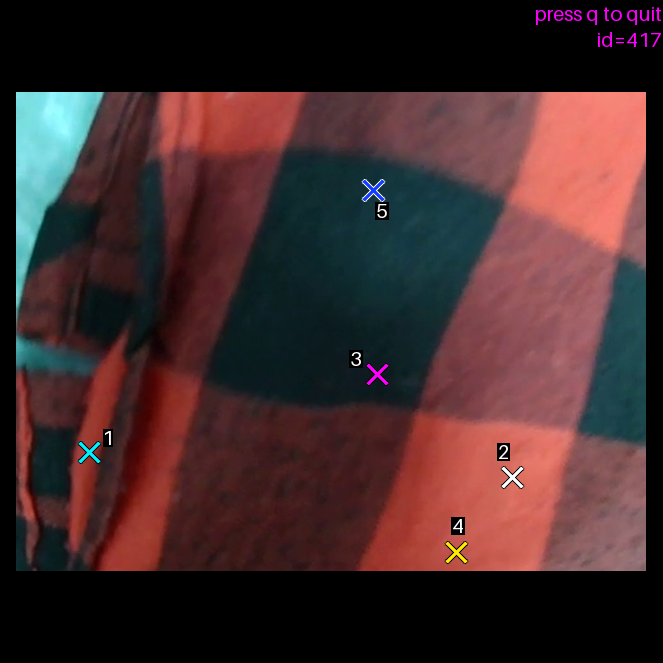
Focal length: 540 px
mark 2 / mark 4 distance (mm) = 20
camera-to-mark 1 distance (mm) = 91
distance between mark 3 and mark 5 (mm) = 36
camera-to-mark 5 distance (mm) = 103
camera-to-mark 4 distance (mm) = 103
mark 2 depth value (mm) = 106
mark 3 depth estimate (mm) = 101
